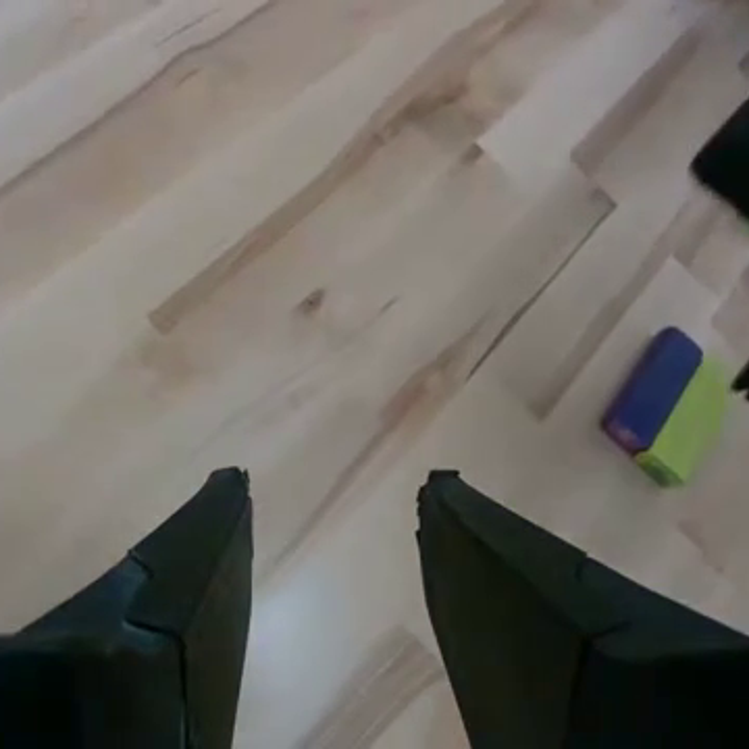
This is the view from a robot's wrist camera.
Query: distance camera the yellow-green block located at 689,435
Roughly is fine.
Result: 0.35 m
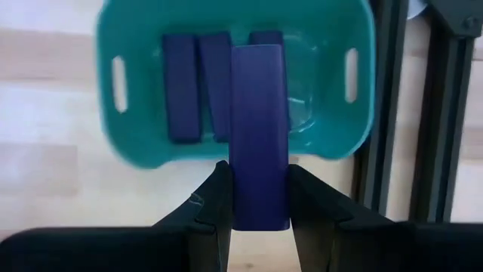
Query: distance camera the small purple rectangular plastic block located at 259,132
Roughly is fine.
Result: 0.10 m
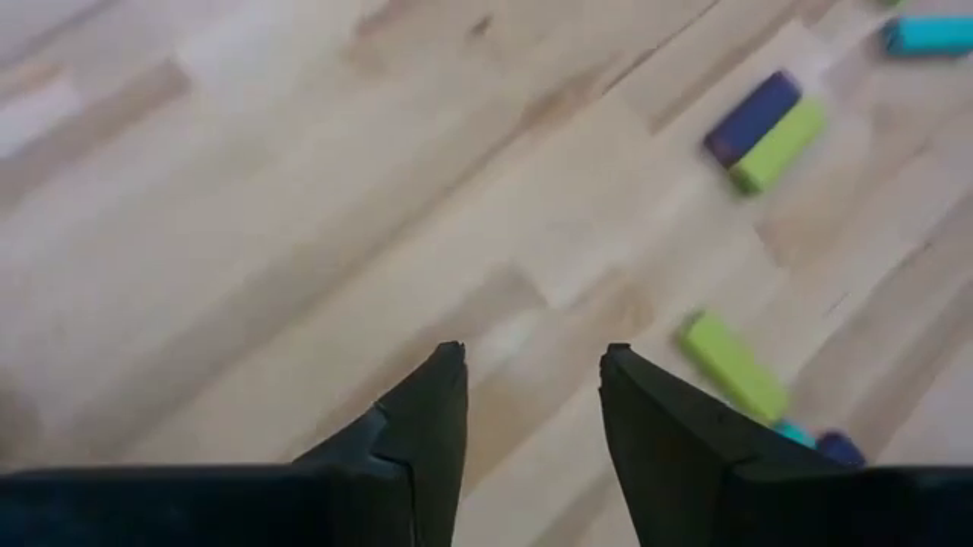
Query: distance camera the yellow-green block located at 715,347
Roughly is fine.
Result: 0.30 m
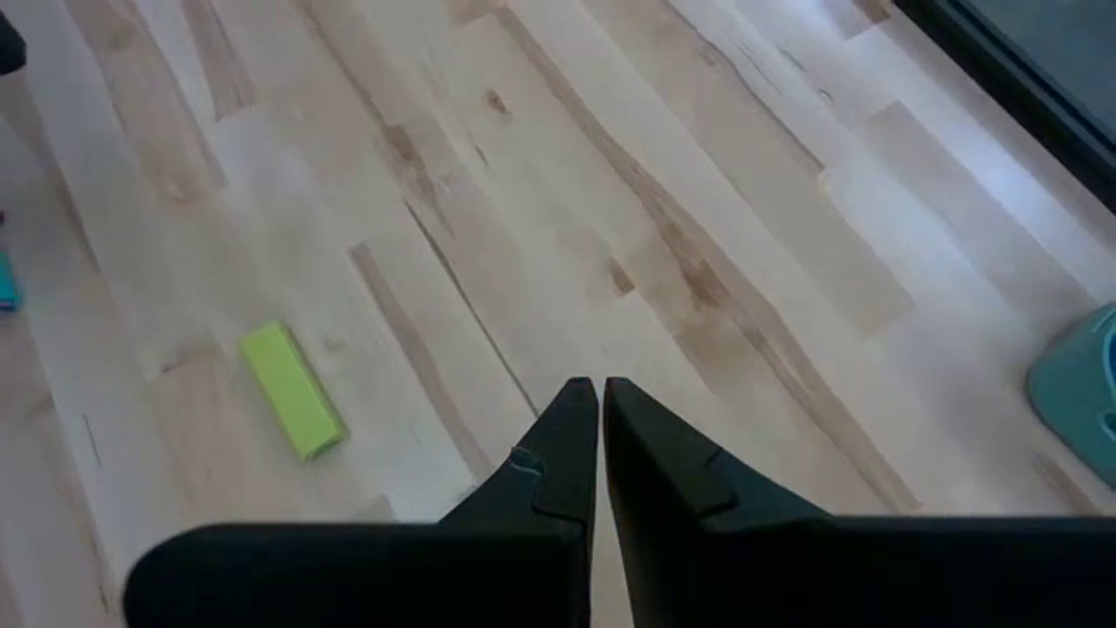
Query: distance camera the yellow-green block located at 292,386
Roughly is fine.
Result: 0.30 m
